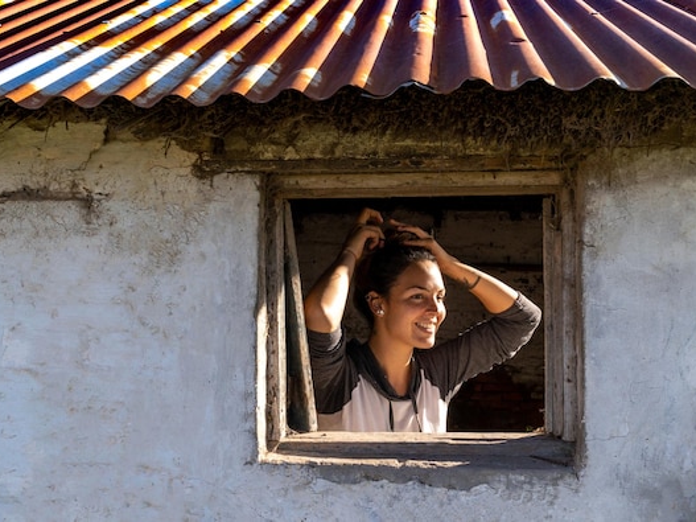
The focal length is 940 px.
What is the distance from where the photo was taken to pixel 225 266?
3430 mm

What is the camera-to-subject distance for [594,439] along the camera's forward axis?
327 centimetres

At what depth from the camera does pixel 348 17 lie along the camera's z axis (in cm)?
359

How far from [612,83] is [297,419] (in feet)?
6.01

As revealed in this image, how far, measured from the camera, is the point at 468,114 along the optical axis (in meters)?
3.10

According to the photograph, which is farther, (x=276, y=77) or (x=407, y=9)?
(x=407, y=9)

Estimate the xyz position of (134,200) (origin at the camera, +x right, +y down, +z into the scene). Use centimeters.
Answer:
(-79, -22, 349)

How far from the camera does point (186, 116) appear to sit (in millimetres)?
3215

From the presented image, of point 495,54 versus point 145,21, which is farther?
point 145,21

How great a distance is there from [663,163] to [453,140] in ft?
2.45

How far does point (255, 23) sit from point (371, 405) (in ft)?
5.74

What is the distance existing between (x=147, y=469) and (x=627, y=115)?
209 cm

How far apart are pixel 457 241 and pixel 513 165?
12.6 ft

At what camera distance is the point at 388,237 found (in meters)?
4.40

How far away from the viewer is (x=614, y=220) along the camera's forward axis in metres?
3.29

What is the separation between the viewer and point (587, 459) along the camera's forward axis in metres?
3.27

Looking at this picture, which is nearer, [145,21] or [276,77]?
[276,77]

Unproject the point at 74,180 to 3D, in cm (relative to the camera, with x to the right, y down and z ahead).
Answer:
(-102, -30, 352)

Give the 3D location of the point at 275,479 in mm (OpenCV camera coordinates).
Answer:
(-259, 779, 3362)

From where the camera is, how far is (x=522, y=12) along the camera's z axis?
3.54m

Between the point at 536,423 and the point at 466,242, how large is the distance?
1598 mm
